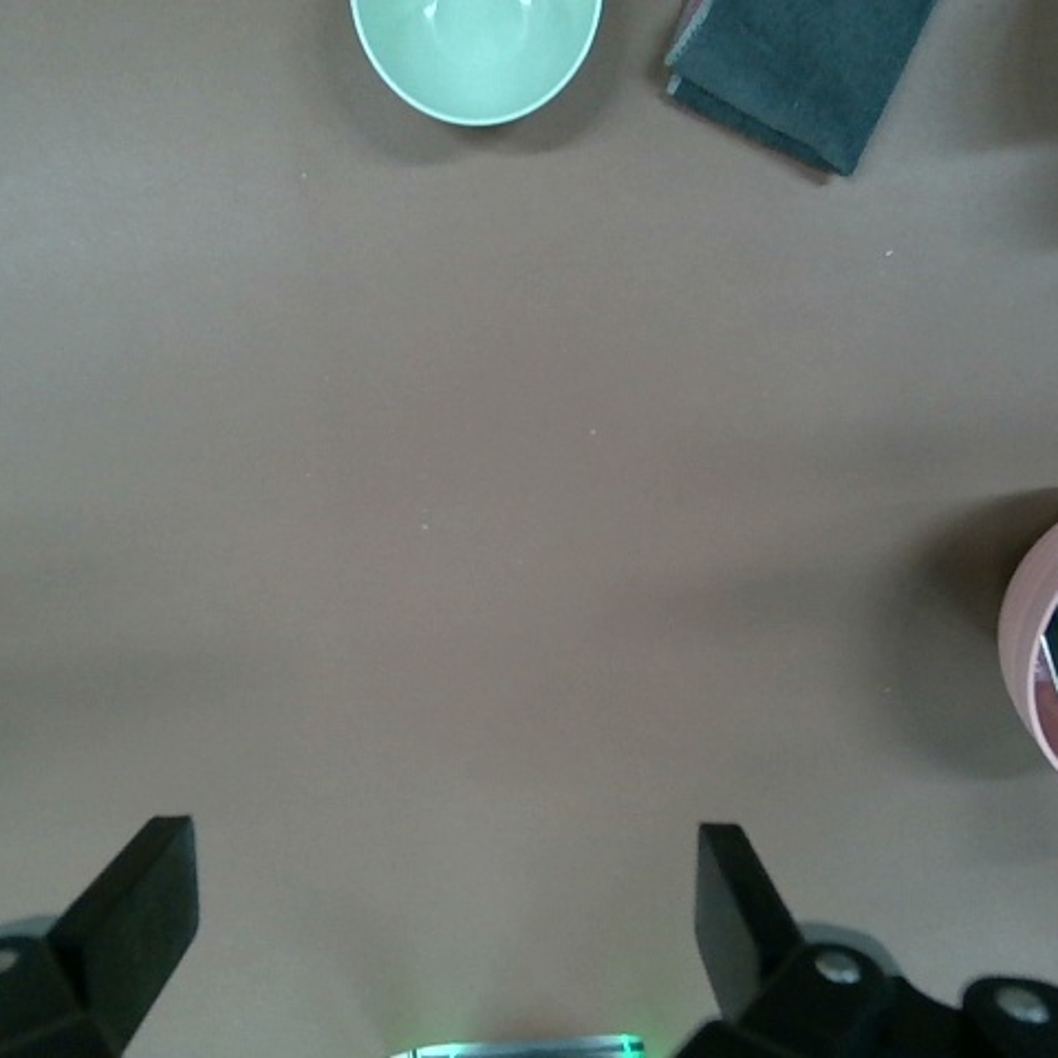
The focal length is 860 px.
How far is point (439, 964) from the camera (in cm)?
61.8
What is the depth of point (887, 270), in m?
0.490
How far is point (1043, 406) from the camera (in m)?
0.511
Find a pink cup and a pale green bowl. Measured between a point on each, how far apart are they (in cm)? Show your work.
Pink cup: at (1037, 624), depth ≈ 47.3 cm
Pale green bowl: at (472, 49), depth ≈ 45.0 cm
Offset in the image plane ≈ 44.0 cm
Depth offset = 47.3 - 45.0 = 2.3 cm
Distance = √(offset in the image plane² + depth offset²) = √(44.0² + 2.3²) = 44.1 cm
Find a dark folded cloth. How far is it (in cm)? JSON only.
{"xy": [803, 67], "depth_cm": 44.9}
